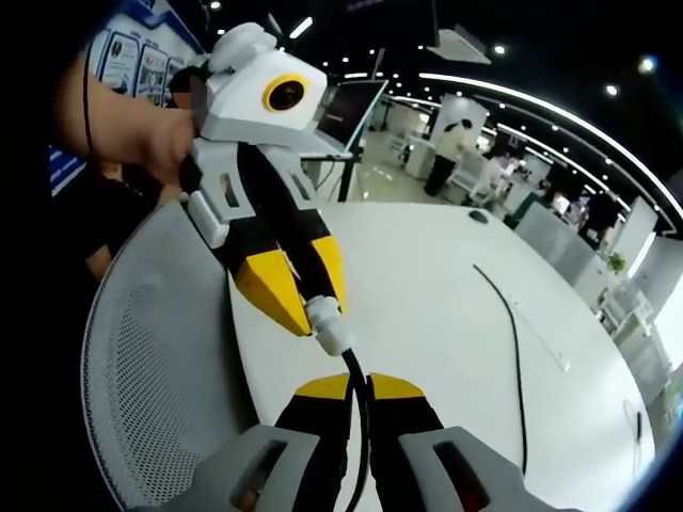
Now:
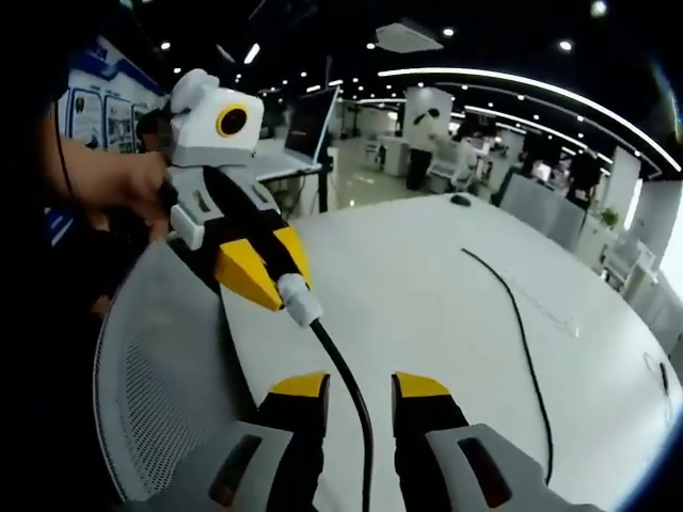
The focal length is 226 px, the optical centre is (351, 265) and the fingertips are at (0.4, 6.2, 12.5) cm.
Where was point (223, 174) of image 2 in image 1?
[262, 155]
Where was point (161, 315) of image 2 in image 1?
[163, 284]
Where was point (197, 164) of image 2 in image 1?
[232, 140]
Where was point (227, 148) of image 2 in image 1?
[271, 125]
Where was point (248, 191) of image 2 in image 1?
[288, 181]
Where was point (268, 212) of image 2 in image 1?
[308, 213]
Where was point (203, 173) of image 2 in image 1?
[237, 151]
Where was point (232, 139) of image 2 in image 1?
[280, 115]
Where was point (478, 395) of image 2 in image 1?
[466, 411]
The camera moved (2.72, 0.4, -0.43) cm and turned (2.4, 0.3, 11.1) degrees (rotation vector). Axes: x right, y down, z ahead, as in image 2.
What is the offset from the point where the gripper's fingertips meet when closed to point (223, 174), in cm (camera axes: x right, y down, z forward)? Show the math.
Same point in image 1: (262, 155)
Lens distortion: too large to triangulate
Estimated depth: about 14.8 cm
Right of the camera: about -10.2 cm
Down from the camera: about -7.2 cm
Offset = (right, down, depth) - fingertips = (-10.2, -7.2, 14.8) - (0.4, 6.2, 12.5) = (-10.6, -13.4, 2.3) cm
Would the fingertips close on that exact spot? no
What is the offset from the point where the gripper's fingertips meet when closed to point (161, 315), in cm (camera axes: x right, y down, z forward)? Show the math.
Same point in image 1: (163, 284)
Lens distortion: too large to triangulate
Estimated depth: about 20.5 cm
Right of the camera: about -24.1 cm
Down from the camera: about 6.3 cm
Offset = (right, down, depth) - fingertips = (-24.1, 6.3, 20.5) - (0.4, 6.2, 12.5) = (-24.5, 0.1, 8.0) cm
Would the fingertips close on that exact spot? no
